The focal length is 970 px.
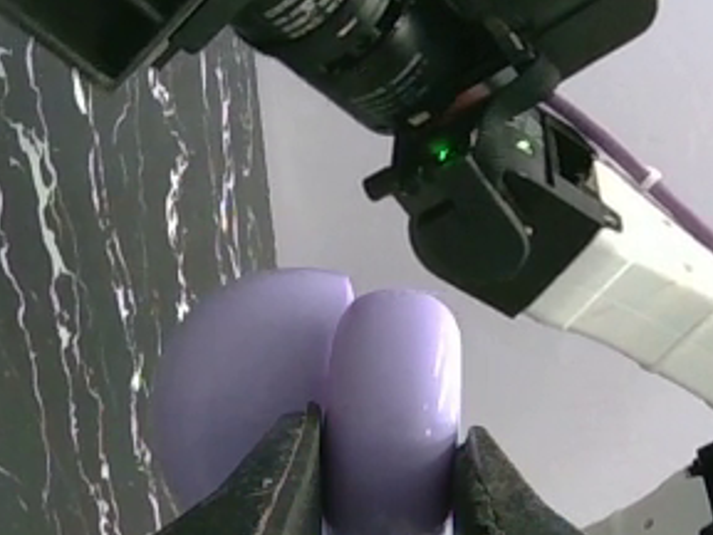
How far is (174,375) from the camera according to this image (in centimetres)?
15.5

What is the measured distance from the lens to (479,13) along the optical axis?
32.5 centimetres

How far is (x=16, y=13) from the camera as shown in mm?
245

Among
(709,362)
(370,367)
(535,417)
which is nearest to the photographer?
(370,367)

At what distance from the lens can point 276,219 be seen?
0.815 meters

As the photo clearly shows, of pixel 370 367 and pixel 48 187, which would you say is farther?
pixel 48 187

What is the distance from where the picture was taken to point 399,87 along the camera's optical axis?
34.0cm

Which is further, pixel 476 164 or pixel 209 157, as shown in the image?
pixel 209 157

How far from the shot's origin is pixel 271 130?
79.5 centimetres

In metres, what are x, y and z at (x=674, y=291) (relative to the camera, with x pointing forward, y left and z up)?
(0.382, -0.127, -0.009)

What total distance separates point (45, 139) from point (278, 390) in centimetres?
27.7

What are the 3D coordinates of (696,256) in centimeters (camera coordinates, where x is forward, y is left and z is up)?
(38.9, -13.8, 0.4)

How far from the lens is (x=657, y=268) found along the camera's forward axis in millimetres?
376

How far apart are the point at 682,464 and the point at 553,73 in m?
0.595

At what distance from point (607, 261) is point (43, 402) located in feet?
0.730

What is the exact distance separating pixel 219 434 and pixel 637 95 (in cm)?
67.6

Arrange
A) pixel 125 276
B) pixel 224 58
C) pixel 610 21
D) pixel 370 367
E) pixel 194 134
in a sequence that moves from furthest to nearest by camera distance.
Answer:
pixel 224 58, pixel 194 134, pixel 125 276, pixel 610 21, pixel 370 367

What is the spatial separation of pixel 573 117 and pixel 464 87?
0.072 m

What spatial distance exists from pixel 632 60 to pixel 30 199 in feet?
1.719

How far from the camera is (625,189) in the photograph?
0.388 metres

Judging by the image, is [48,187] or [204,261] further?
[204,261]

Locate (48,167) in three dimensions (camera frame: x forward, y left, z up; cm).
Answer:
(39.3, 12.2, 3.9)

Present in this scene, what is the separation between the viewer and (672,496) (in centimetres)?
50.9
